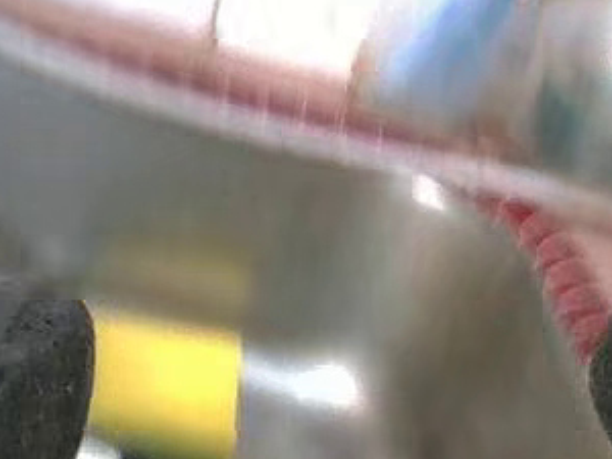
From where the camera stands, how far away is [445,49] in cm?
39.3

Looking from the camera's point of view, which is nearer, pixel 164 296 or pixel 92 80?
pixel 92 80

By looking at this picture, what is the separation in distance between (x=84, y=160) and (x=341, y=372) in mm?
170

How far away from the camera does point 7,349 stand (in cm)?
7.7

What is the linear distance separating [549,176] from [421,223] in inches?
2.44

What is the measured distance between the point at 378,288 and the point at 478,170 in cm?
7.6

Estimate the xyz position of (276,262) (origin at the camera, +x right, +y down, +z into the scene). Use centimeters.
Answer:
(-1.5, 1.7, 41.9)

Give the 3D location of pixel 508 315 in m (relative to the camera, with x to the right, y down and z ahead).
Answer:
(0.085, 0.036, 0.347)

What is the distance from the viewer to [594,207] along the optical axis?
0.378m

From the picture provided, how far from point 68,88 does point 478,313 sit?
21.2 centimetres

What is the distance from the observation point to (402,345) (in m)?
0.409

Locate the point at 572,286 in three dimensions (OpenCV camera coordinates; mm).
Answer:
(105, 23, 327)

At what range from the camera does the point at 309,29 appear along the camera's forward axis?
451 mm

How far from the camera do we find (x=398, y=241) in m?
0.401

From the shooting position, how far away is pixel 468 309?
37.5cm

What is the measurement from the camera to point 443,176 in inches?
15.23

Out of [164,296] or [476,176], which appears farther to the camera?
[164,296]

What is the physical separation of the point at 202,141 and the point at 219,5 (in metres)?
0.100

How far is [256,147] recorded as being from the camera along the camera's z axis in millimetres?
388

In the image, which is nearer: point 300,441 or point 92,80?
point 92,80

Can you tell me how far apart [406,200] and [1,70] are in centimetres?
19.7
